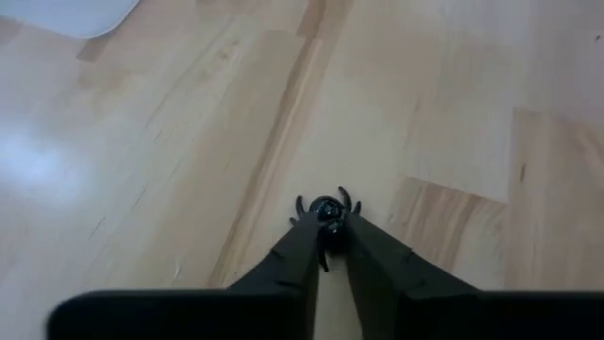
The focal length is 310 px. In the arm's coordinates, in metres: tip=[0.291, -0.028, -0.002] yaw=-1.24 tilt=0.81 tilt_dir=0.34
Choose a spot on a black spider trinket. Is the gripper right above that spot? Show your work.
Black spider trinket: pixel (328, 210)
Going straight down, the gripper lands at: (331, 231)
Error right in the image ~ -0.001 m
Error up in the image ~ 0.008 m
Image right, in the arm's axes = (cos(yaw), sin(yaw)) = (cos(-1.24), sin(-1.24)) = (0.325, -0.946)
Image up, in the arm's axes = (-sin(yaw), cos(yaw)) = (0.946, 0.325)
Move = error right * image right + error up * image up = -0.001 * (0.325, -0.946) + 0.008 * (0.946, 0.325) = (0.007, 0.004) m
Target = tip + move = (0.291, -0.028) + (0.007, 0.004) = (0.298, -0.024) m
Length of the move = sqrt(0.007**2 + 0.004**2) = 0.008 m
Lined up (within 0.02 m)? 0.008 < 0.02, so yes
